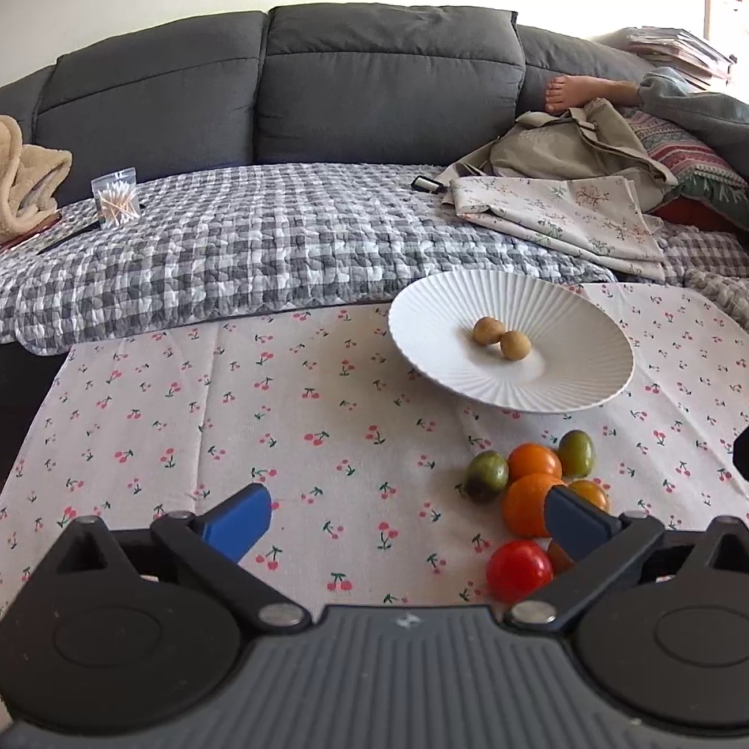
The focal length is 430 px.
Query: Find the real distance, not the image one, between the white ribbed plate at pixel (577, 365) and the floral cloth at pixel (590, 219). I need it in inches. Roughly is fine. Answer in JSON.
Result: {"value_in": 13}
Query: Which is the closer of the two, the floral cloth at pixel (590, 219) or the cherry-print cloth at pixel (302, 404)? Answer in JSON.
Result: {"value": "cherry-print cloth"}
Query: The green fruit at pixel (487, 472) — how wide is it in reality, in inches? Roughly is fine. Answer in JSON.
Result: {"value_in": 1}
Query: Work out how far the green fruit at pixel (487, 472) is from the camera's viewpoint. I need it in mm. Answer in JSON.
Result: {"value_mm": 257}
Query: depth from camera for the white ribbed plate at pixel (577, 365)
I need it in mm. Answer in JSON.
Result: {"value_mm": 357}
